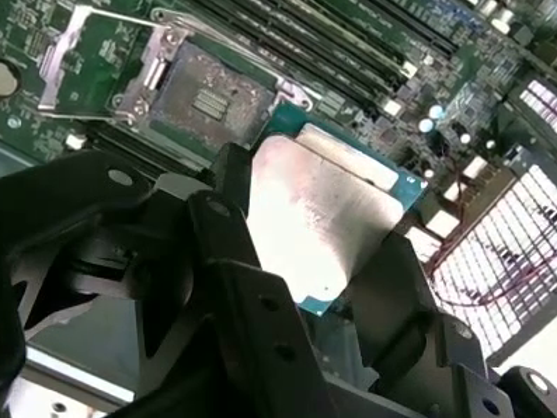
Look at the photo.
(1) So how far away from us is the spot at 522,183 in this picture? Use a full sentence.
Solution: The range from the camera to the spot at 522,183 is 30.3 centimetres.
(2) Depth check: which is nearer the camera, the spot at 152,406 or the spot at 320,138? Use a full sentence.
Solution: Comparing the spot at 152,406 and the spot at 320,138, the smaller distance from the camera belongs to the spot at 152,406.
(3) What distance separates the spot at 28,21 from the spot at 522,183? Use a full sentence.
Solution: The distance of the spot at 28,21 from the spot at 522,183 is about 28.7 centimetres.
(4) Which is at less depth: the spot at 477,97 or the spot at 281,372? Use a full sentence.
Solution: Looking at the spot at 477,97 and the spot at 281,372, the camera sits closer to the spot at 281,372.
